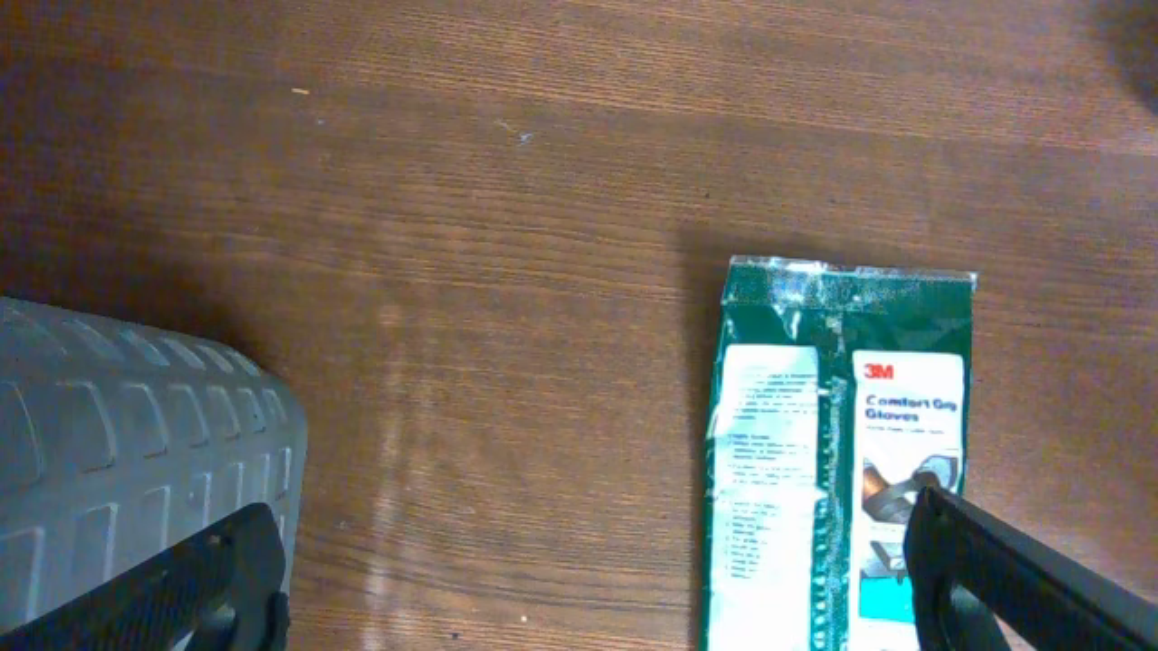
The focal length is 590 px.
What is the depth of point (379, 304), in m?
0.317
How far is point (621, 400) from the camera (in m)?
0.312
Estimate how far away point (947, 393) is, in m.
0.300
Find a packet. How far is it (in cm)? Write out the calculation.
Pixel: (845, 340)
Edge pixels: (707, 452), (964, 466)
Size in the image = sqrt((964 - 707)^2 + (466 - 452)^2) = 257 px
True size ≈ 13.1 cm
Distance = focal length * true size / size in the image = 590 * 13.1 / 257 = 30.1 cm
